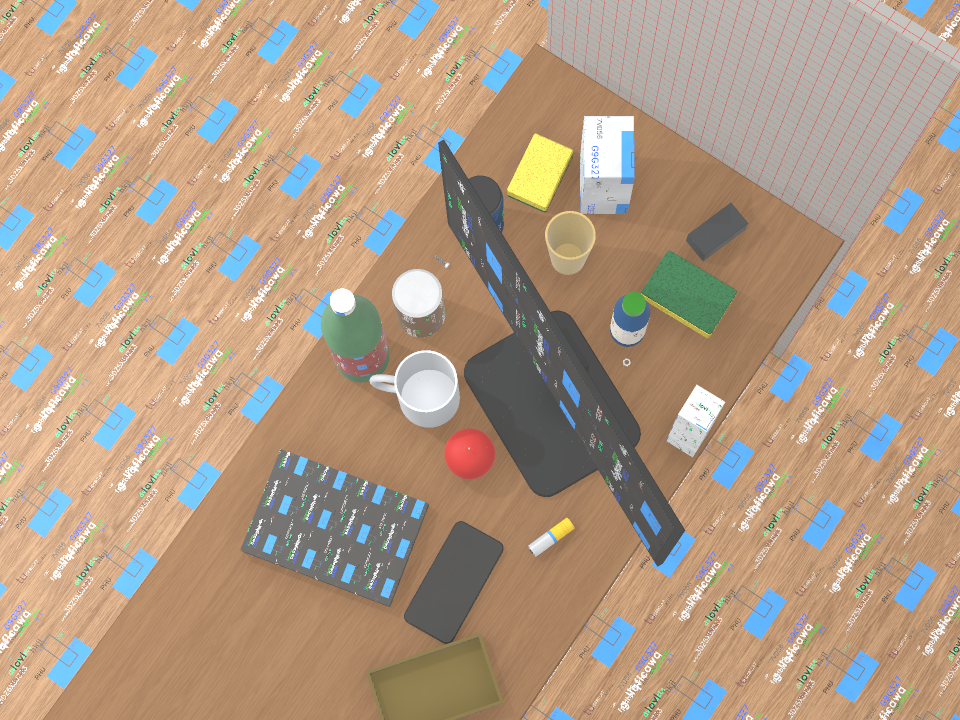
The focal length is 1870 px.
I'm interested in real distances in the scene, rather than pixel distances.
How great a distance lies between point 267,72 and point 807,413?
120.9cm

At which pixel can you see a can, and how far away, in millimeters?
(419,303), 2450 millimeters

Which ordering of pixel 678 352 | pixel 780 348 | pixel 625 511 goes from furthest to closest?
pixel 780 348 > pixel 678 352 > pixel 625 511

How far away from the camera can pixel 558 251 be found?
2.58m

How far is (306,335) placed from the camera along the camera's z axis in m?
3.47

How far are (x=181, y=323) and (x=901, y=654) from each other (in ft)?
4.72

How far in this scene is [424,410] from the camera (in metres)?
2.43

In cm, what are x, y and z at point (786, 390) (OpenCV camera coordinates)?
(56.2, 5.6, 343.1)

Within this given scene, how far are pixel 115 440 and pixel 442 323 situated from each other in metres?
1.09

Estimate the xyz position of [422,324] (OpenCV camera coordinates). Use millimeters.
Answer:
(-77, -47, 2490)

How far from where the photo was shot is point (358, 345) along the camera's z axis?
2363 mm

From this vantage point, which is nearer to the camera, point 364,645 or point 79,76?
point 364,645

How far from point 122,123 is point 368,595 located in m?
1.44

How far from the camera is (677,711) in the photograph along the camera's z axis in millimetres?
3308

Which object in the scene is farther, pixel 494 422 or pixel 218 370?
pixel 218 370

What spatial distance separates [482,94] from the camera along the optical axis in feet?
11.71

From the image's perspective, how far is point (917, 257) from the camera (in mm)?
3482

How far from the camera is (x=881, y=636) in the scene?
333.0 centimetres
